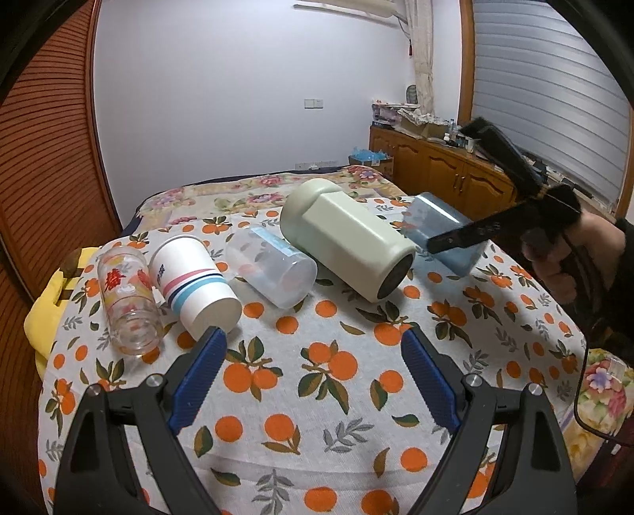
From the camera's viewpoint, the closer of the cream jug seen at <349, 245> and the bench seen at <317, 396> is the bench.
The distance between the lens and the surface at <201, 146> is one hundred seventy-two centimetres.
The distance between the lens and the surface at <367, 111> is one hundred ninety-nine centimetres.
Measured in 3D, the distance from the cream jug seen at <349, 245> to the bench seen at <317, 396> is thirteen centimetres.
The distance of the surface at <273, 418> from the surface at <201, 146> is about two hundred thirteen centimetres.
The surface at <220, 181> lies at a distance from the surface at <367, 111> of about one hundred sixty-two centimetres.
